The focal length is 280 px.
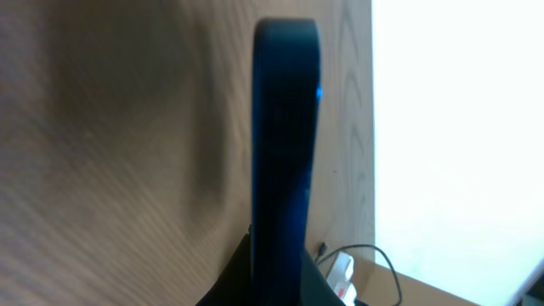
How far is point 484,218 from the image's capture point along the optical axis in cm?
59.2

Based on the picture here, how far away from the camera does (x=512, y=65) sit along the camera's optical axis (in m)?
0.39

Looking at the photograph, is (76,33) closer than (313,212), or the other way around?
(76,33)

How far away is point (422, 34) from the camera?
42.1 centimetres

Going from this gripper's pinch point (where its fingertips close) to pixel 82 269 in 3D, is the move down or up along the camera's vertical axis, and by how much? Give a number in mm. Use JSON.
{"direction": "down", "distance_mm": 36}

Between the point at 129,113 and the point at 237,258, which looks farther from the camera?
the point at 129,113

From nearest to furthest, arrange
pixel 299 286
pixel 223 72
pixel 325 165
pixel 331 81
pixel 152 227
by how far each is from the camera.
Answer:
pixel 299 286 < pixel 152 227 < pixel 223 72 < pixel 331 81 < pixel 325 165

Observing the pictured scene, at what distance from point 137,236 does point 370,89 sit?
1.489 feet

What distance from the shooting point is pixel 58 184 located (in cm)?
14.3

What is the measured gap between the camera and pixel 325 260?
523mm

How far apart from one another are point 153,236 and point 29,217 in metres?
0.08

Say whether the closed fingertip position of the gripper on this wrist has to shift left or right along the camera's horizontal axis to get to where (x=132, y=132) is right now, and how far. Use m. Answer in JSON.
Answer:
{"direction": "left", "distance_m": 0.086}

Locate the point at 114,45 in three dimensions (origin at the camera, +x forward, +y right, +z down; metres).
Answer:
(0.150, -0.088, -0.059)

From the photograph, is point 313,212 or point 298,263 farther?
point 313,212

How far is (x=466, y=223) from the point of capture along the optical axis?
0.63m

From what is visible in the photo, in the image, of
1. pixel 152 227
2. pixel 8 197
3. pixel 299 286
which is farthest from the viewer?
pixel 152 227

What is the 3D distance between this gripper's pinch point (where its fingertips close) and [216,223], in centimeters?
16.6

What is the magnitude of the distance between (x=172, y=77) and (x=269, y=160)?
156 millimetres

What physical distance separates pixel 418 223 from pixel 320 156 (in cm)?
47.9

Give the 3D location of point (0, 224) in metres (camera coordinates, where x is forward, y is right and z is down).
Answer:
(0.129, -0.129, 0.034)

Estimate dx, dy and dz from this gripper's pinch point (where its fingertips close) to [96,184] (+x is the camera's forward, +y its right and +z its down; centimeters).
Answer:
(6.4, -10.2, -1.5)

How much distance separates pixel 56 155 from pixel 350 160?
446mm

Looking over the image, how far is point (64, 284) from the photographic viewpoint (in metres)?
0.16

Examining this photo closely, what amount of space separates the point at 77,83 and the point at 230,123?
11.6 centimetres

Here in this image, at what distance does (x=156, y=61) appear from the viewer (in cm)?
17.1

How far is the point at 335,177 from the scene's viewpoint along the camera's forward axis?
0.47 metres

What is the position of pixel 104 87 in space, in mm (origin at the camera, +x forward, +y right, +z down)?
(151, -93, -37)
